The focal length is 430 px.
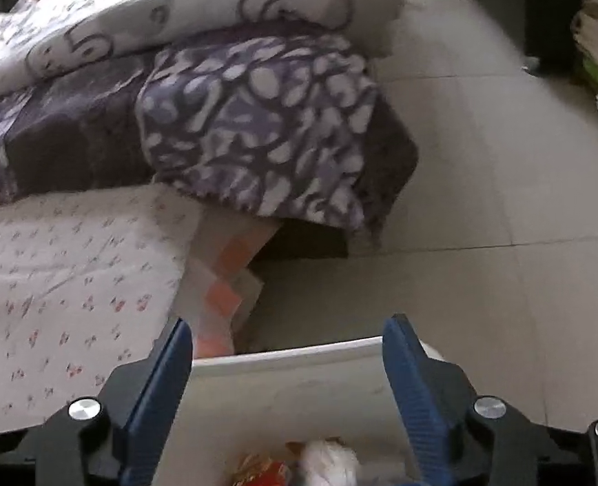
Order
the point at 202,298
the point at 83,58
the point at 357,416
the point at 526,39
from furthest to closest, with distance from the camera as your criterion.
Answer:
the point at 526,39 > the point at 83,58 > the point at 202,298 > the point at 357,416

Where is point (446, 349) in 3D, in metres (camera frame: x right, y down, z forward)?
(0.204, 0.148, 0.552)

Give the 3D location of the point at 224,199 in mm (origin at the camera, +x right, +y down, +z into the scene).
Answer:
(-88, -51, 499)

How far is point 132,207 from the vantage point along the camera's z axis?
461mm

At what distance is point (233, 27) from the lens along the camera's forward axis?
1.706 feet

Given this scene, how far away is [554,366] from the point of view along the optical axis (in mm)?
488

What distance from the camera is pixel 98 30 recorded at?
55.5 cm

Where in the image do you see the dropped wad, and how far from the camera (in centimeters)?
(330, 476), 38.5 centimeters

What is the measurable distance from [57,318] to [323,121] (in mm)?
348

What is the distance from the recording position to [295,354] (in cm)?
30.1

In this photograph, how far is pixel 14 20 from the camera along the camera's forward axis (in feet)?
4.794

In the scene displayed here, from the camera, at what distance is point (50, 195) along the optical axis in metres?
0.531

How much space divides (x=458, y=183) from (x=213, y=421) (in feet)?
2.010

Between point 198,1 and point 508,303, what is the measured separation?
615 millimetres

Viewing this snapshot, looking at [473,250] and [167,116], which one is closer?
[167,116]

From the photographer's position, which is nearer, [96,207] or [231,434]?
[231,434]

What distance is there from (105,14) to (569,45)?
3.455 feet

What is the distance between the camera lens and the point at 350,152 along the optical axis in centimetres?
47.2
